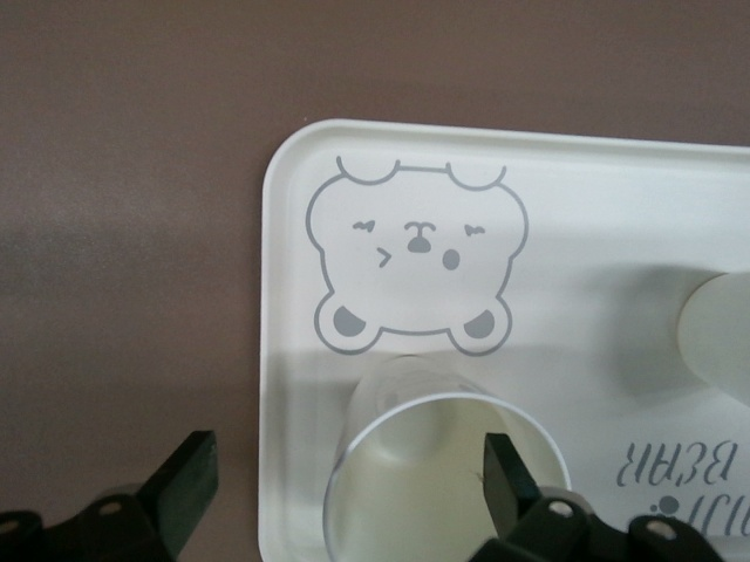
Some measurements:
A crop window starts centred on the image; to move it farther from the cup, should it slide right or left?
left
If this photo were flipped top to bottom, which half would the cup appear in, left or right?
right
